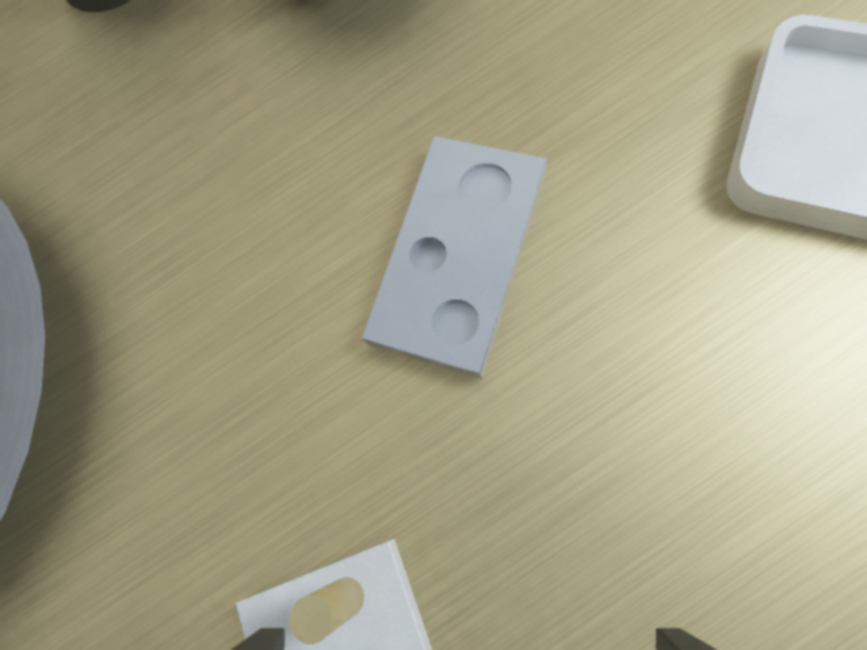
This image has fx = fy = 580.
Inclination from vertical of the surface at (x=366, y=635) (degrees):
90 degrees
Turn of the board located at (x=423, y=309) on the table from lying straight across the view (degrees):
72 degrees
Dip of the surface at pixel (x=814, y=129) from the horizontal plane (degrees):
0 degrees
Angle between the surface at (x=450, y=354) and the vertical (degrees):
90 degrees
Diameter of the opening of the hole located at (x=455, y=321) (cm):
2 centimetres
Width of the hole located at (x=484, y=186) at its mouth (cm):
2 centimetres
